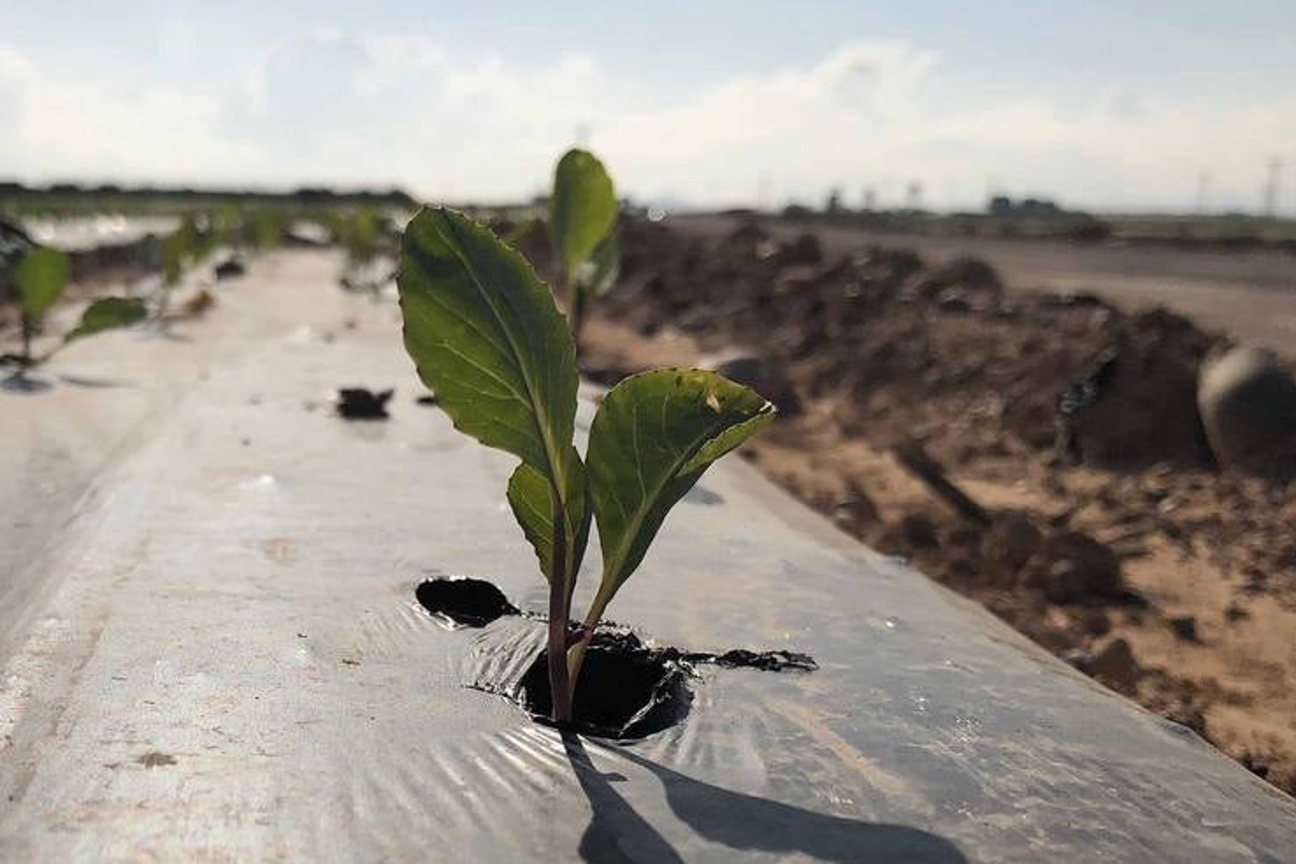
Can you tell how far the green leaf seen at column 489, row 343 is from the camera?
33.7 cm, roughly.
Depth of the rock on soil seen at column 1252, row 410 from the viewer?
Roughly 100.8 cm from the viewpoint.
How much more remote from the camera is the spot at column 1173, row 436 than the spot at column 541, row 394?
Around 72.9 cm, I think.
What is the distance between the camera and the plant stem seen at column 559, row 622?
It's roughly 35.2 cm from the lens.
